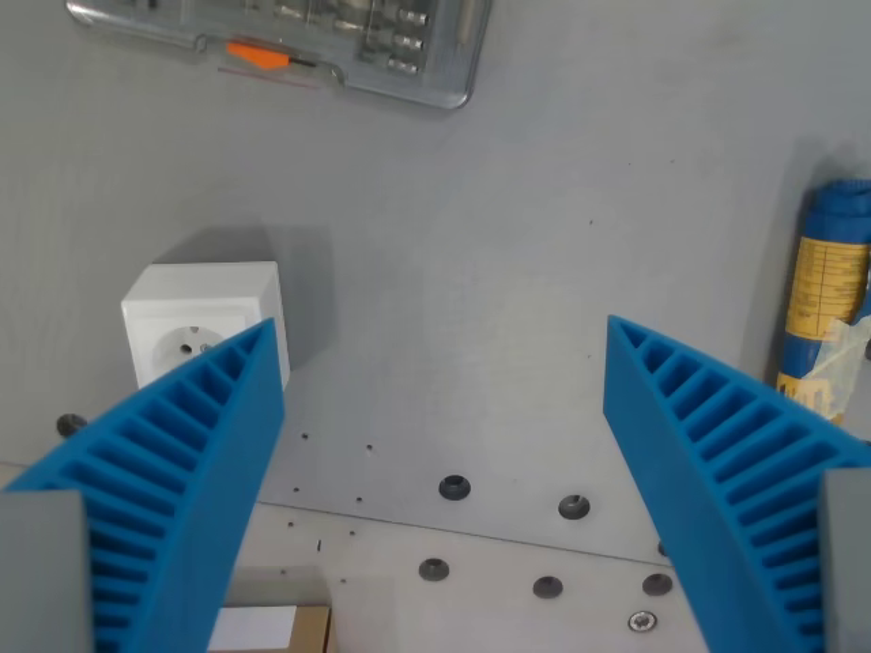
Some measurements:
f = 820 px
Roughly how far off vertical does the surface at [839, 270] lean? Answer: 76 deg
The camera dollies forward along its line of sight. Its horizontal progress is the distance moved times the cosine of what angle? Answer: 65 deg
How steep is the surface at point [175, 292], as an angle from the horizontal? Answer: 88 deg
